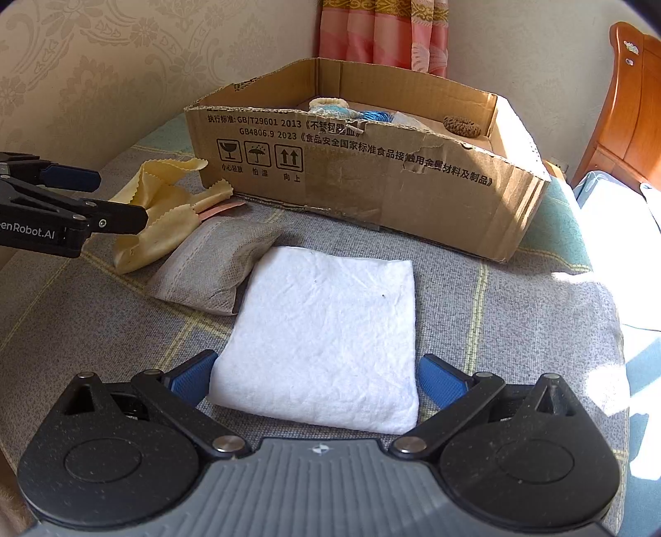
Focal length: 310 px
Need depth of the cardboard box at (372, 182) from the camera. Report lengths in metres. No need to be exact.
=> The camera is 0.18 metres from the cardboard box at (372, 182).
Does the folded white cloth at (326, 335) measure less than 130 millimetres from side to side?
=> yep
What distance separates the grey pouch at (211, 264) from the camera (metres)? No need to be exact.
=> The camera is 0.17 metres from the grey pouch at (211, 264).
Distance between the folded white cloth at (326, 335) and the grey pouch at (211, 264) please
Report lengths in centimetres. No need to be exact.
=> Around 8 centimetres.
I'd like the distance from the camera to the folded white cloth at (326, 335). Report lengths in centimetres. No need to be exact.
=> Roughly 16 centimetres.
